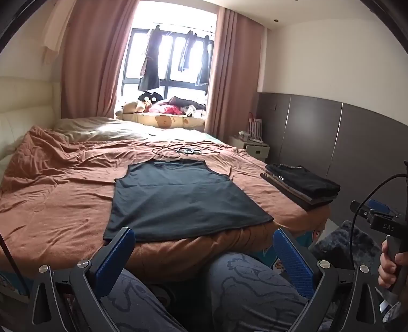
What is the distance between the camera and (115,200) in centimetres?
47.7

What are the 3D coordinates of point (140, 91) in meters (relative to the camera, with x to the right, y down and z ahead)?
(-0.934, -1.111, 2.137)

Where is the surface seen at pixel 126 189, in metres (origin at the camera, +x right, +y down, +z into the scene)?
(-0.291, 0.084, 0.565)

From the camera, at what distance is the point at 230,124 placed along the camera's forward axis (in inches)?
82.70

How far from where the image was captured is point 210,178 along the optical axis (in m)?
0.76

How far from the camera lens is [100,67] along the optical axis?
3.930 ft

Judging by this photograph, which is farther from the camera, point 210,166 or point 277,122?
point 277,122

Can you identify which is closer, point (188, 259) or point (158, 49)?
point (188, 259)

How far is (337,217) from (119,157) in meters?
1.90

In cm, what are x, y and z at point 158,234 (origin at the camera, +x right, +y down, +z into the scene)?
(-11.4, 16.7, 37.1)

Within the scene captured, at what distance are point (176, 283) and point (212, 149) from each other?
0.97m

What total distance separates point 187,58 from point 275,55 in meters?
1.26

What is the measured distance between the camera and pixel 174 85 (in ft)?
7.66

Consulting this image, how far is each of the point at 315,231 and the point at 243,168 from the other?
1.789 ft

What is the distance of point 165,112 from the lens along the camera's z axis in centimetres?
197.3

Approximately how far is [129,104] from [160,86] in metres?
0.78

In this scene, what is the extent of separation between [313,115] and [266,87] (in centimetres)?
85.6

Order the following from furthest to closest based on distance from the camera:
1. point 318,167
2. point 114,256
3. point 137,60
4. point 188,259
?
point 137,60
point 318,167
point 188,259
point 114,256

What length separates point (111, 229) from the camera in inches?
13.72

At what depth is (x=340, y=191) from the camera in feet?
3.80

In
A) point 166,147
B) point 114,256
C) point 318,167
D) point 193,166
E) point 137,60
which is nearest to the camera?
point 114,256

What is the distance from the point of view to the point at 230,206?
0.54 meters

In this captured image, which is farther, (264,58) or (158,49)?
(264,58)
